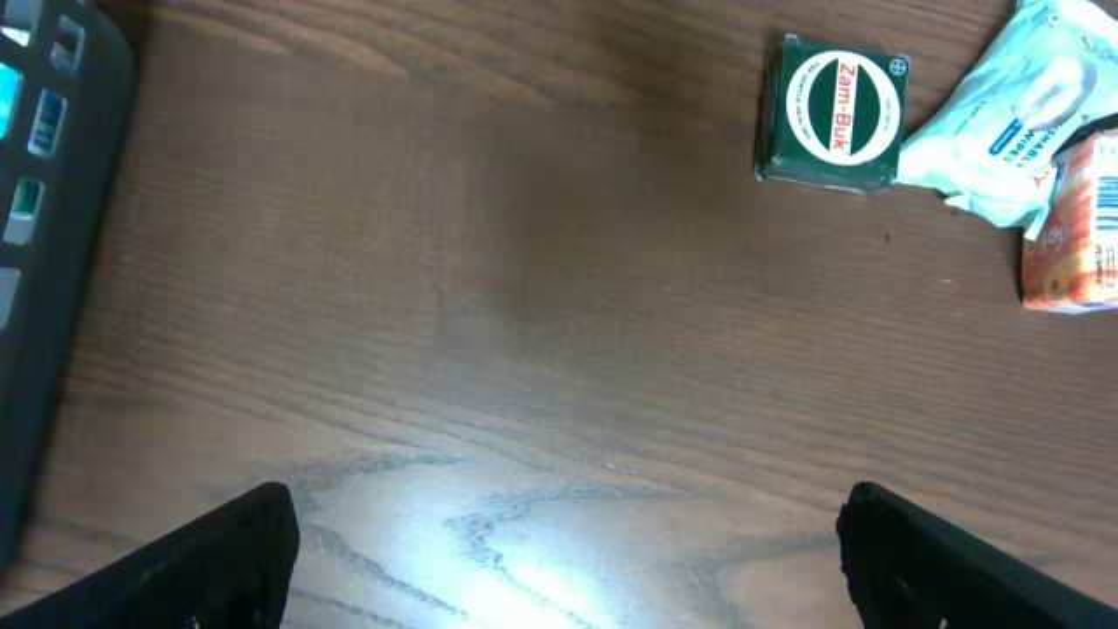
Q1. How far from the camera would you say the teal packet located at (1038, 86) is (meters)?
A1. The depth is 0.263 meters.

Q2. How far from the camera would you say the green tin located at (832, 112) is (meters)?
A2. The depth is 0.265 meters.

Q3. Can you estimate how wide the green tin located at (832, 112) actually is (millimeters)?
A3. It measures about 64 millimeters.

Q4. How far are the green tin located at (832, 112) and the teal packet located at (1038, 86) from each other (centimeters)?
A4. approx 9.7 centimeters

